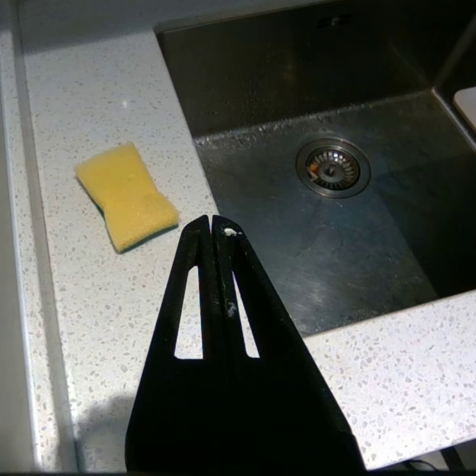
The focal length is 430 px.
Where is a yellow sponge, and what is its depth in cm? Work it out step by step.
Pixel: (139, 212)
Edges: (101, 208), (152, 181)
Apparent size = sqrt((152 - 101)^2 + (208 - 181)^2) = 58 px
Actual size: about 4.9 cm
Distance from the camera = focal length * actual size / apparent size = 430 * 4.9 / 58 = 36.3 cm
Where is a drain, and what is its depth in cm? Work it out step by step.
Pixel: (333, 166)
Edges: (296, 167), (369, 167)
Apparent size = 369 - 296 = 73 px
Actual size: about 11.3 cm
Distance from the camera = focal length * actual size / apparent size = 430 * 11.3 / 73 = 66.6 cm
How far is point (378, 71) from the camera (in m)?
0.650
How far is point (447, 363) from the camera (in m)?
0.310
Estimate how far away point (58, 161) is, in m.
0.400
